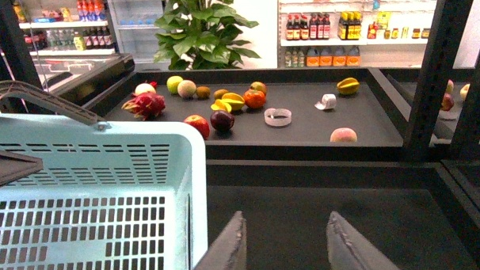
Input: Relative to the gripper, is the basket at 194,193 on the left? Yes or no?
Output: Yes.
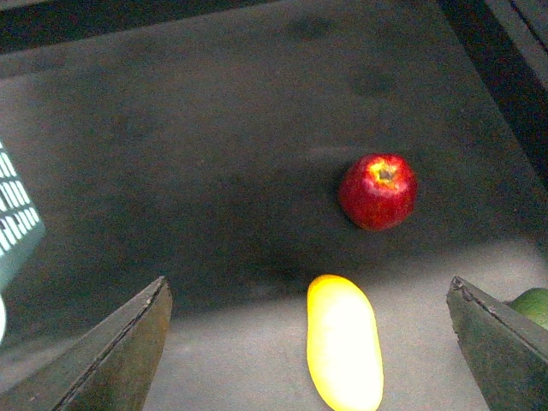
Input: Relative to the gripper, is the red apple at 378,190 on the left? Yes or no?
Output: No.
